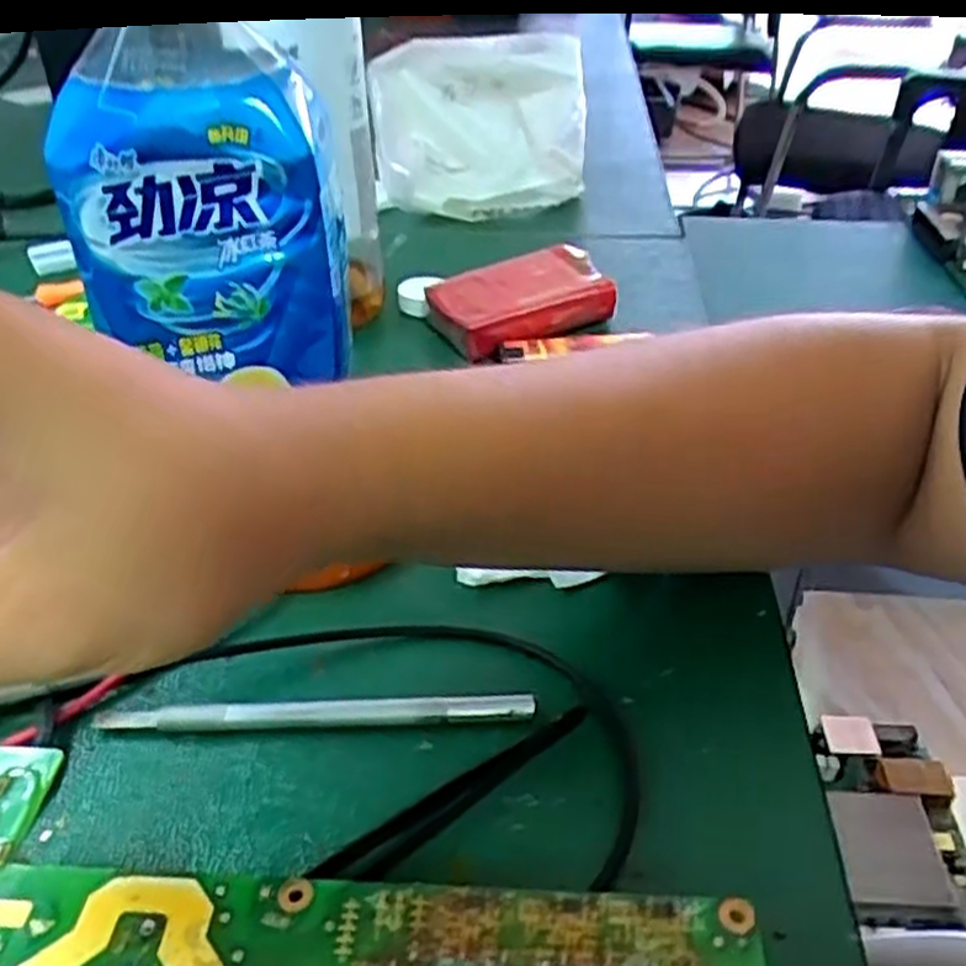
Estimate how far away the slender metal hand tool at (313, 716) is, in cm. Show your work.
Opposite edges: (93, 721), (535, 707)
Physical size across the line of sight ≈ 13.5 cm
Apparent size = √((535 − 93)² + (721 − 707)²) = 442 px
Focal length ≈ 910 px
Distance from the camera = focal length × physical size / apparent size = 910 × 13.5 / 442 = 27.8 cm
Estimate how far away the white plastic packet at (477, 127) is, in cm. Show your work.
Opposite edges: (372, 127), (586, 127)
Physical size across the line of sight ≈ 13.9 cm
Apparent size = 586 − 372 = 214 px
Distance from the camera = focal length × physical size / apparent size = 910 × 13.9 / 214 = 59.1 cm
